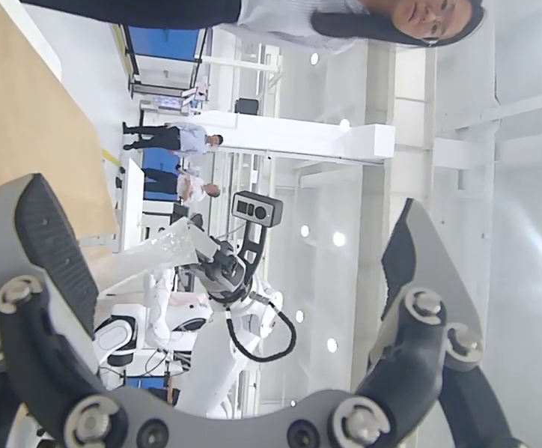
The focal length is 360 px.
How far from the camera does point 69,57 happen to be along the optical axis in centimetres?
233.5

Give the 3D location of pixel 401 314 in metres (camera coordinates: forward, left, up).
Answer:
(0.088, -0.030, -0.021)

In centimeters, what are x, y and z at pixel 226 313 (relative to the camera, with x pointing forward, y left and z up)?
(52.1, 6.3, -12.7)

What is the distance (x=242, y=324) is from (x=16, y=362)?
472 mm

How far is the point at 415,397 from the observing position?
0.069 metres

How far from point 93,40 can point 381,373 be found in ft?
12.016

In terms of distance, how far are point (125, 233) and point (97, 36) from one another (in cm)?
248.7

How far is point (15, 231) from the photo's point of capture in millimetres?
82

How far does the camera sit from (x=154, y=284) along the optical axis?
1.903 meters

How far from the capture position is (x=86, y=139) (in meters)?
0.302

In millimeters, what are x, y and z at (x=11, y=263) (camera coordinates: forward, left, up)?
(80, 62, -10)

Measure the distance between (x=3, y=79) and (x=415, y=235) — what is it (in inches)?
7.13

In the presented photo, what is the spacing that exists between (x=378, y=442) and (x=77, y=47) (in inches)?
124.89

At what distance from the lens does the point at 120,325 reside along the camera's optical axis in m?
1.862

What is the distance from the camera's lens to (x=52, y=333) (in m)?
0.074

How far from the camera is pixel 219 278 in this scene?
44.7 cm

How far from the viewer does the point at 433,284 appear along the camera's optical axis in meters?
0.098

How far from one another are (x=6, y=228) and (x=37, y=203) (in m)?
0.013
